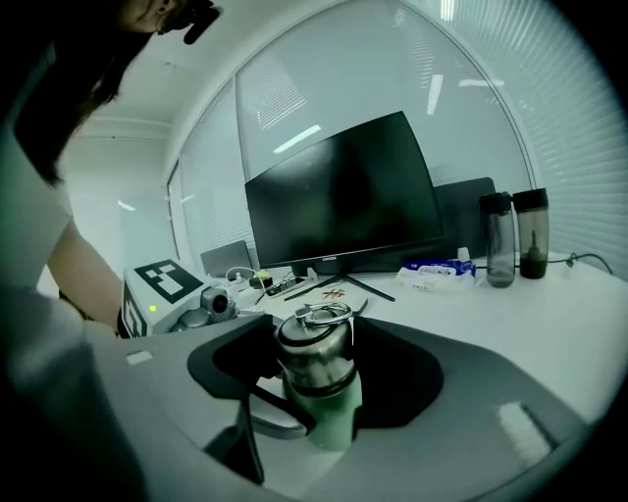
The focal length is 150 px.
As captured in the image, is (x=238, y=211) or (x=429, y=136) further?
(x=238, y=211)

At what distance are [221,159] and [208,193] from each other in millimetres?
305

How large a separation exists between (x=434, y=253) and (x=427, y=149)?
0.348m

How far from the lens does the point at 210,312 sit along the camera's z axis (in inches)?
4.42

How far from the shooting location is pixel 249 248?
0.838m

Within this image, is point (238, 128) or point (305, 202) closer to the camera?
point (305, 202)

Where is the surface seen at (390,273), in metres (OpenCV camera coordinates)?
(0.247, 0.094, 0.446)

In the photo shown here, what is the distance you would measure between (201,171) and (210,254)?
2.419ft

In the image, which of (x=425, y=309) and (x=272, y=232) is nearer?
(x=425, y=309)

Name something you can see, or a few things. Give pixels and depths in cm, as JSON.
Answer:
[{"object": "lid", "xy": [314, 350], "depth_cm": 7.1}, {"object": "monitor", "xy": [344, 191], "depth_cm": 38.4}]

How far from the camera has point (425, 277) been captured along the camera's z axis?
304 millimetres

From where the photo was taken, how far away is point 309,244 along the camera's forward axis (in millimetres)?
456

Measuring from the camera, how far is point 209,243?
3.644 ft

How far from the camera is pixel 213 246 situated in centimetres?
108.0

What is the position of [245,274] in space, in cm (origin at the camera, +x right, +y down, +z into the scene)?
(-41.8, 18.3, 84.7)

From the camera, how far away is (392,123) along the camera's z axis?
29.7cm

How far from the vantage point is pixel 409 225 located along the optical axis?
1.059 ft

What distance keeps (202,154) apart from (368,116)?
1352mm
